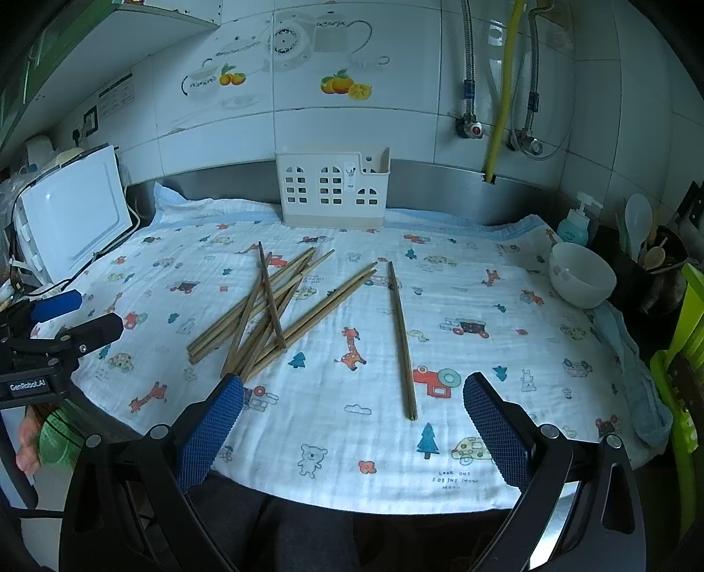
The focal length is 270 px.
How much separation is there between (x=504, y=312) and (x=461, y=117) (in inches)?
15.40

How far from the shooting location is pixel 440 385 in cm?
23.0

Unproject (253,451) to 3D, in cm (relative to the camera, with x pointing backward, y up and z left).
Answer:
(-17.8, -11.9, 7.6)

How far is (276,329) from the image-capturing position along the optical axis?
0.903 ft

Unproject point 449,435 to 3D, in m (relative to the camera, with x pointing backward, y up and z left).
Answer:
(-0.191, -0.111, -0.081)

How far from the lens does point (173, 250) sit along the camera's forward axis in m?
0.427

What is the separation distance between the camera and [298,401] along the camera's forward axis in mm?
219

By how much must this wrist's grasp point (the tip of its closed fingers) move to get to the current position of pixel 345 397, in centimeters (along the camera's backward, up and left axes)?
(-9.4, -4.8, 0.6)

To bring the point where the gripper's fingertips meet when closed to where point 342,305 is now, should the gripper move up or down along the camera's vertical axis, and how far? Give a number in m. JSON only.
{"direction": "up", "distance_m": 0.029}

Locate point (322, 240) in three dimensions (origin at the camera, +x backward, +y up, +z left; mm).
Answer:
(-436, 97, 46)

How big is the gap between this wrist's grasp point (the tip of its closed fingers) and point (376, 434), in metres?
0.098

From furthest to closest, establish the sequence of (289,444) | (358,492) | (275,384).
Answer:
(275,384) → (289,444) → (358,492)

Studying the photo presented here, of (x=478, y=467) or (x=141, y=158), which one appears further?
(x=141, y=158)

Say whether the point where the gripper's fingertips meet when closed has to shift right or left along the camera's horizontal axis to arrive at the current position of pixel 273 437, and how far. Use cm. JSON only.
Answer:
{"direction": "left", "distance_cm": 6.3}

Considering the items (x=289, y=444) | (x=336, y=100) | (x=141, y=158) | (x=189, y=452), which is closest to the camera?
(x=189, y=452)

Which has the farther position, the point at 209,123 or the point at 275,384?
the point at 209,123

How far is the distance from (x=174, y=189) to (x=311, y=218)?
400 millimetres

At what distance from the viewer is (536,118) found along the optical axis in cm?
37.0

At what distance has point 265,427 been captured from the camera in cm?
19.6

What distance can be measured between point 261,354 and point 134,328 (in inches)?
7.88

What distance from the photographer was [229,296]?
12.83 inches

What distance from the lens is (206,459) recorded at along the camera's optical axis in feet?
0.228

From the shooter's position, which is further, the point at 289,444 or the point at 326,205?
the point at 326,205

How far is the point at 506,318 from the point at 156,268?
1.789 ft

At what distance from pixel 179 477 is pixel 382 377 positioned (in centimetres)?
20.3

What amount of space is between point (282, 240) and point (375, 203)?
0.172 m

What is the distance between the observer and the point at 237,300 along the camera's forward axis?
0.320 meters
